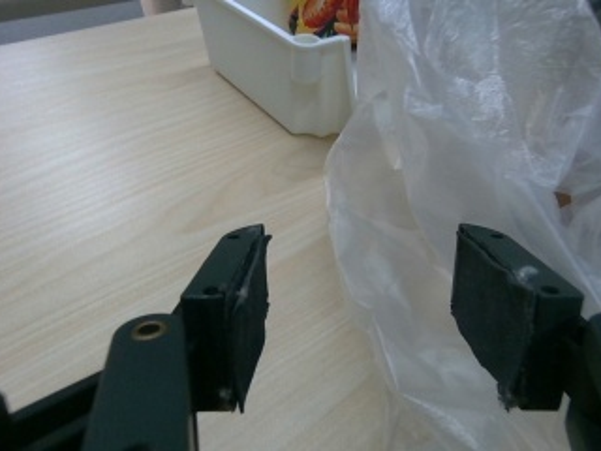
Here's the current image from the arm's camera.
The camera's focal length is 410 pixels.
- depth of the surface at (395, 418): 169 mm.
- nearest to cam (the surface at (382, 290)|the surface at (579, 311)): The surface at (579, 311).
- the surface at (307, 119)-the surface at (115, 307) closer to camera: The surface at (115, 307).
